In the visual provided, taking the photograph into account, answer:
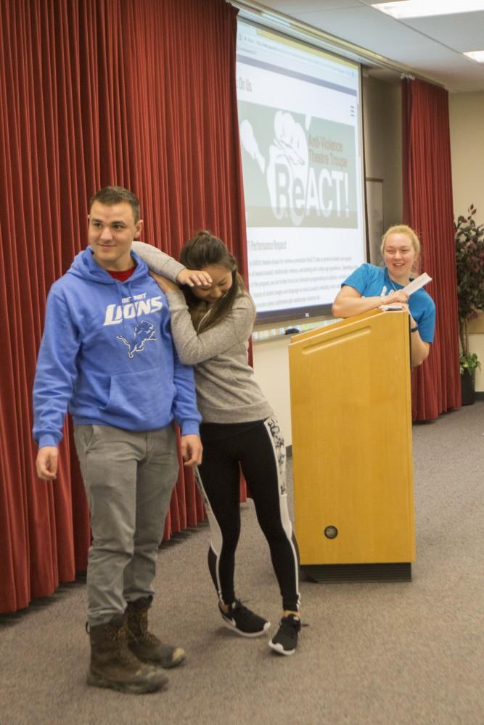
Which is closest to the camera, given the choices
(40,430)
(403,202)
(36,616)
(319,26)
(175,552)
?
(40,430)

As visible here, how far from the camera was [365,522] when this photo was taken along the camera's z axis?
3416 millimetres

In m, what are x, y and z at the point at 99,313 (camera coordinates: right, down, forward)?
(-0.39, -0.14, 2.51)

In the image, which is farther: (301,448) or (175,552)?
(175,552)

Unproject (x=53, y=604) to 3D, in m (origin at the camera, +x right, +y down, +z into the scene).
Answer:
(-0.72, 0.92, 3.44)

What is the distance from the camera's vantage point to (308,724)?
238 centimetres

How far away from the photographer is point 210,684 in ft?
8.67

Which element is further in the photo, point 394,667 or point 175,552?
point 175,552

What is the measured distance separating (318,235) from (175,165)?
6.98 feet

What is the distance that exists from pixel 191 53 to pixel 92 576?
2.97 m

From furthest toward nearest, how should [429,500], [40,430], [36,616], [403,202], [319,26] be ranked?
[403,202] > [319,26] > [429,500] > [36,616] > [40,430]

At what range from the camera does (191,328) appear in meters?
2.63

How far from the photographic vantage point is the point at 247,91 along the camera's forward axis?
540cm

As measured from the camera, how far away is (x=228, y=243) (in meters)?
4.87

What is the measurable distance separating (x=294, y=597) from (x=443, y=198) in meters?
5.72

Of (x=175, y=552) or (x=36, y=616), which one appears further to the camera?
(x=175, y=552)

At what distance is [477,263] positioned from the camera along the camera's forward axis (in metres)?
8.09

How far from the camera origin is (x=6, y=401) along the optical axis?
327cm

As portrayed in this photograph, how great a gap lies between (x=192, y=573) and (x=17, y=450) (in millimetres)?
924

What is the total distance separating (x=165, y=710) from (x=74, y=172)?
2094 mm

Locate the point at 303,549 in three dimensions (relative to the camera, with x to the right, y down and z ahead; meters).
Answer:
(0.24, 0.72, 3.47)

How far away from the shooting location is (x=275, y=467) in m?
2.79

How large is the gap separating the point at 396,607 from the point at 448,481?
2054 mm
